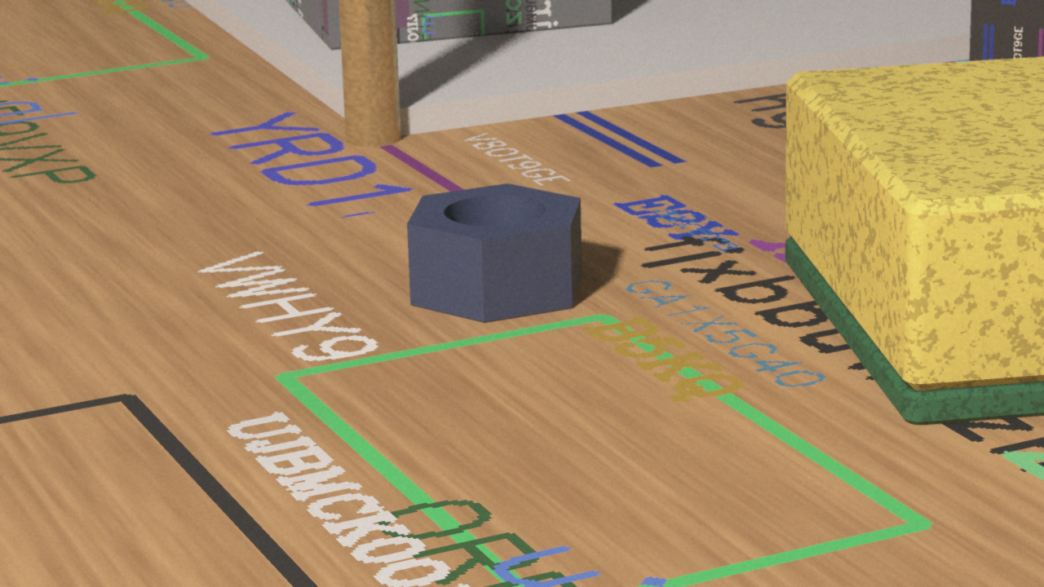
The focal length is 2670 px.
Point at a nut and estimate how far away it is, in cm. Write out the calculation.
Pixel: (495, 252)
Edge pixels: (409, 256), (581, 249)
Size in pixels = √((581 − 409)² + (256 − 249)²) = 172 px
Real size ≈ 3.4 cm
Depth = focal length × real size / size in pixels = 2670 × 3.4 / 172 = 52.8 cm
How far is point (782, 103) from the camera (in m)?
0.66
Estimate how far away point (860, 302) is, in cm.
48.5
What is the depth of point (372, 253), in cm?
55.8
